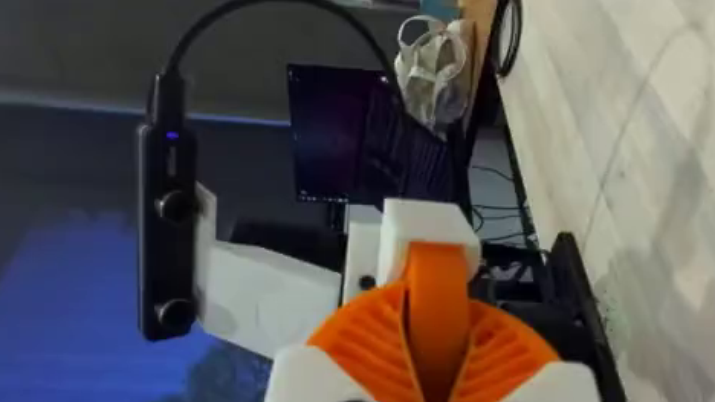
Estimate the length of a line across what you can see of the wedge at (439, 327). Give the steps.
Physical span: about 1.9 cm
Edge pixels: (407, 330), (469, 326)
Span in pixels = sqrt((469 - 407)^2 + (330 - 326)^2) = 62 px
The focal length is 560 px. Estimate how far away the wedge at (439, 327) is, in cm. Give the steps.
Depth = focal length * physical span / span in pixels = 560 * 1.9 / 62 = 17.2 cm
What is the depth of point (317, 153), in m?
2.074
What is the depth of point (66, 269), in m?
2.560
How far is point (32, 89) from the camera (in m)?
3.116
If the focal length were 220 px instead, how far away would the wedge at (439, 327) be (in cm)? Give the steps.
Depth = focal length * physical span / span in pixels = 220 * 1.9 / 62 = 6.7 cm
